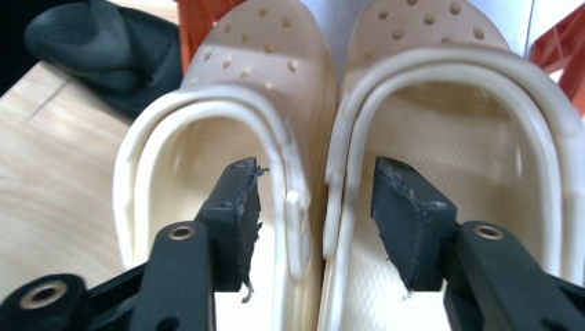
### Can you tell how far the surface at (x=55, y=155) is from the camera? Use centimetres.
Approximately 28.3 cm

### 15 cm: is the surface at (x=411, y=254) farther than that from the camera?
No

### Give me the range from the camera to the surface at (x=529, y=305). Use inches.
Approximately 1.9 in

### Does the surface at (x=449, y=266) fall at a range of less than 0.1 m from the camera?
Yes

